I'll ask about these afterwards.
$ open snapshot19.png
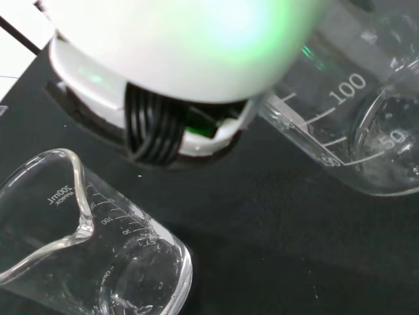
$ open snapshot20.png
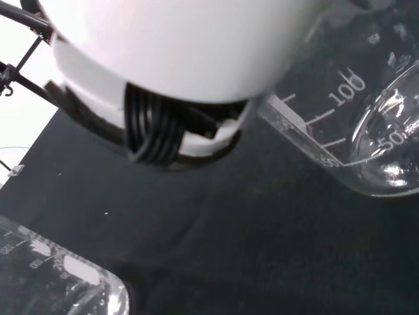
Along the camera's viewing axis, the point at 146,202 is 261mm out.
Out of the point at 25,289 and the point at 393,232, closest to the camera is the point at 393,232.
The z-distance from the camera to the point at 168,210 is 237mm.
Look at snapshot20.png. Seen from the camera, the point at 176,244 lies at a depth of 211mm.
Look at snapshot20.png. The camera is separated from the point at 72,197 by 357mm.
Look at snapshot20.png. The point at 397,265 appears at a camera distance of 126mm.
